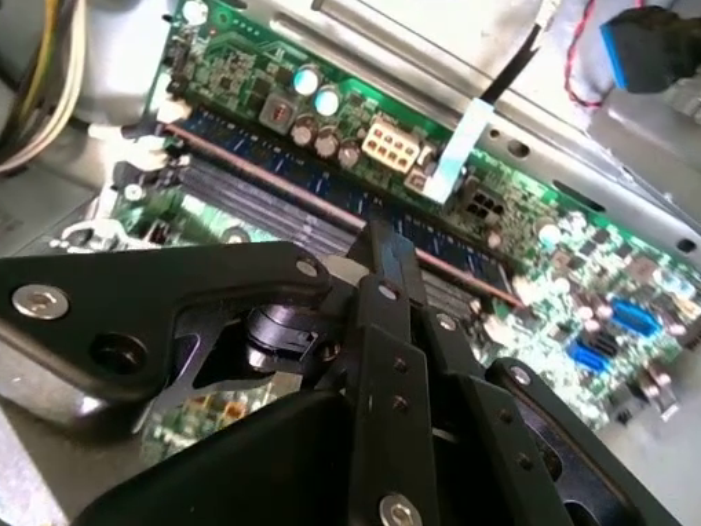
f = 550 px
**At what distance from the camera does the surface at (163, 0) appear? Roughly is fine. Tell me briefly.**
I'd say 19 cm.

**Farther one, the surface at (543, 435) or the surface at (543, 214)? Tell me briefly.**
The surface at (543, 214), I'd say.

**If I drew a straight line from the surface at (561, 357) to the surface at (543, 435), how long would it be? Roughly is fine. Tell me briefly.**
Around 15 cm, point to point.

